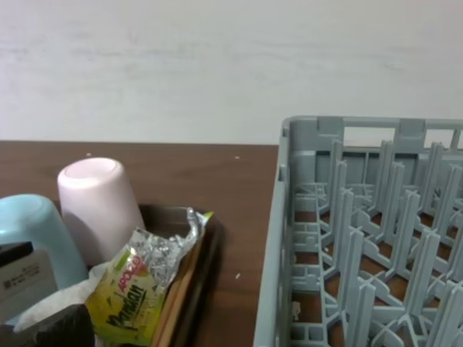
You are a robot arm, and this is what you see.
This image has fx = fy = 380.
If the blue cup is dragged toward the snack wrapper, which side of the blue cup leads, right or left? right
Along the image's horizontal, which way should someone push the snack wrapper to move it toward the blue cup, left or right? left
